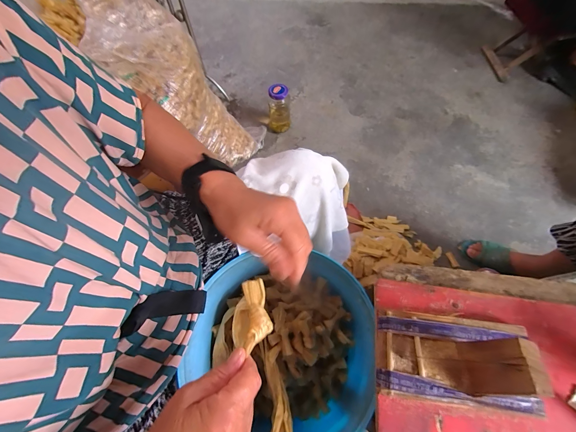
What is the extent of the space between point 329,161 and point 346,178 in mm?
73

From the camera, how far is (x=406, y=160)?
0.979 m

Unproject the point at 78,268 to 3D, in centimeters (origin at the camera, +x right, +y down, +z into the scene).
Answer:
(-18.7, 4.7, 22.9)

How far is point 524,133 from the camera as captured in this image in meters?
1.019

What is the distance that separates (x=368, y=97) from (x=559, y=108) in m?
0.795

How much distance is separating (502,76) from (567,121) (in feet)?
1.115

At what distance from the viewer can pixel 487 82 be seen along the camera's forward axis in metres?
1.202

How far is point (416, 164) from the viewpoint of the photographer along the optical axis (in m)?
0.975

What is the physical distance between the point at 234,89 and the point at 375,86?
67.4 centimetres

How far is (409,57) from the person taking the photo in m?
1.332

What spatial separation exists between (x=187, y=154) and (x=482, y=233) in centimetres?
92.8

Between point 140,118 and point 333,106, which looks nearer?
point 140,118

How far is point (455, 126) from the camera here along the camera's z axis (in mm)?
1056

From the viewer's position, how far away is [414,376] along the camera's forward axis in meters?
0.269

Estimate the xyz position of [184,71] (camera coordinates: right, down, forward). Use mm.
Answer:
(-261, -366, 651)

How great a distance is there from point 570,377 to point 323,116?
41.42 inches

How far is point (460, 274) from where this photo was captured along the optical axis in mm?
349

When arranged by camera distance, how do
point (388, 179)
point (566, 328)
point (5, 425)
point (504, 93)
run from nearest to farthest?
point (5, 425), point (566, 328), point (388, 179), point (504, 93)

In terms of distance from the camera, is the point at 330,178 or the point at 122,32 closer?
the point at 330,178

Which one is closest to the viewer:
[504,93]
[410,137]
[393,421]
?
[393,421]

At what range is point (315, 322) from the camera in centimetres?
48.2

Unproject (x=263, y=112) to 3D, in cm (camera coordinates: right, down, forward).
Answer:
(-10.8, -45.8, 113.6)
